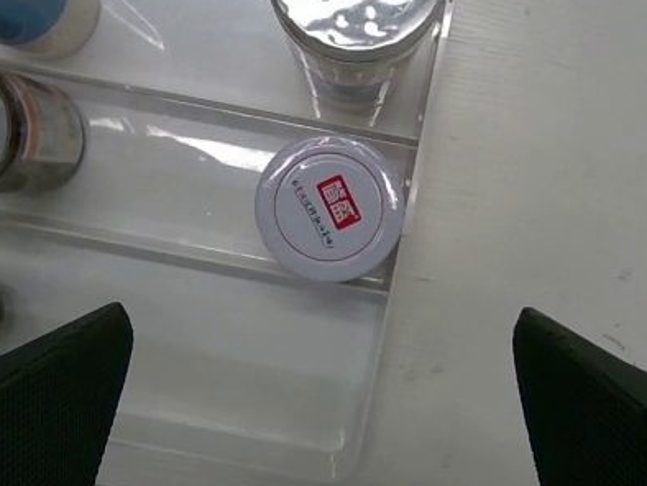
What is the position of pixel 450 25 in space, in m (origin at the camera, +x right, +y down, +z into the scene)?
(0.070, -0.119, 0.350)

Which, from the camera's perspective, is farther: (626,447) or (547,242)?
(547,242)

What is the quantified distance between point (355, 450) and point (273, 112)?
195mm

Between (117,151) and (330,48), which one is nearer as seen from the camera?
(330,48)

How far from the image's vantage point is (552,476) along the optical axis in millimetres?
119

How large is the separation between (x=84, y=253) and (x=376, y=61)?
223mm

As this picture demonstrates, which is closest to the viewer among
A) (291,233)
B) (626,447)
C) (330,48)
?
(626,447)

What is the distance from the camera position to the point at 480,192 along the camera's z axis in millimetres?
358

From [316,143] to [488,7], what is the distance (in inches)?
6.23

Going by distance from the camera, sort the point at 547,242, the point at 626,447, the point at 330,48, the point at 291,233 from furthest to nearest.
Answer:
the point at 547,242 → the point at 291,233 → the point at 330,48 → the point at 626,447

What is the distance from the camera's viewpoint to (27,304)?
1.209 ft

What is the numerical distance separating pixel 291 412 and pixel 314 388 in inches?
0.77

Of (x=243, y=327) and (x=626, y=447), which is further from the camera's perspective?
(x=243, y=327)

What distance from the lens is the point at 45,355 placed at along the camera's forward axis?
0.113 m

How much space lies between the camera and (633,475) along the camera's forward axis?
0.085 m

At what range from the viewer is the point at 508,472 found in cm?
36.7

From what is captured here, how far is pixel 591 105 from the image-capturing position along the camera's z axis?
35.2cm

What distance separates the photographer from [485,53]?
0.353m

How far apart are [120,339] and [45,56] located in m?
0.250

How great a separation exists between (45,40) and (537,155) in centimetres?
26.3

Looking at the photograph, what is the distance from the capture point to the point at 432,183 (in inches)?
14.14

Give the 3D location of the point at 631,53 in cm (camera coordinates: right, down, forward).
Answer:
(17.1, -10.5, 34.9)

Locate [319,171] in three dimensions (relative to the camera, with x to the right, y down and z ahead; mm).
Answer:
(-1, -29, 261)
